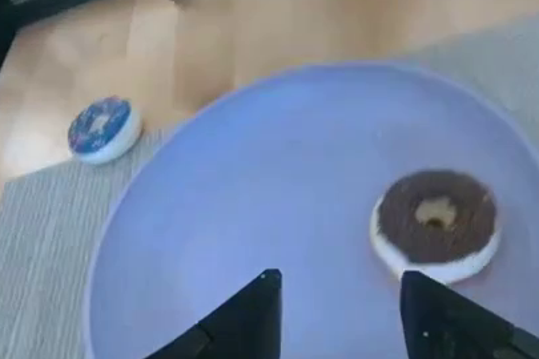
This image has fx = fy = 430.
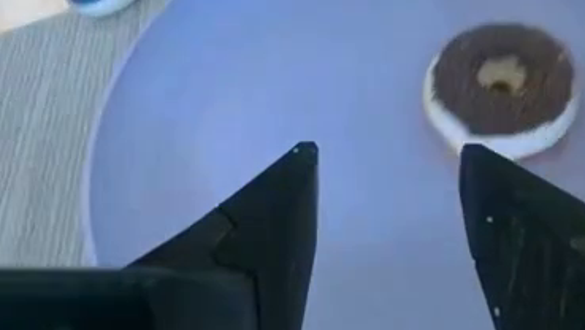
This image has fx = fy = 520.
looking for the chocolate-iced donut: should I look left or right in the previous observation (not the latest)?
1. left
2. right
2.
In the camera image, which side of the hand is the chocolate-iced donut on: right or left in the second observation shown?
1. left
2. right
2.
